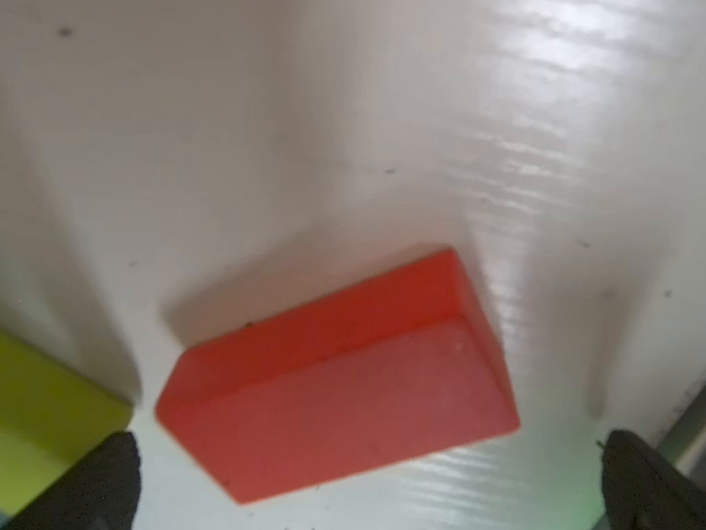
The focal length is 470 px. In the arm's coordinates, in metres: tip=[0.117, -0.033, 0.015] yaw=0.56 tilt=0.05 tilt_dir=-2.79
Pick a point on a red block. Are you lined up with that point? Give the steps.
Red block: pixel (366, 379)
Where the gripper would land: (367, 463)
Gap right in the picture ~ 0.000 m
Gap up in the picture ~ 0.026 m
Picture right, in the arm's axes = (cos(yaw), sin(yaw)) = (cos(0.56), sin(0.56)) = (0.847, 0.531)
Picture up, in the arm's axes = (-sin(yaw), cos(yaw)) = (-0.531, 0.847)
Move = gap right * picture right + gap up * picture up = 0.000 * (0.847, 0.531) + 0.026 * (-0.531, 0.847) = (-0.014, 0.022) m
Target = tip + move = (0.117, -0.033) + (-0.014, 0.022) = (0.103, -0.011) m
Distance to move = sqrt((-0.014)**2 + 0.022**2) = 0.026 m
Lined up (within 0.02 m)? 0.026 >= 0.02, so no
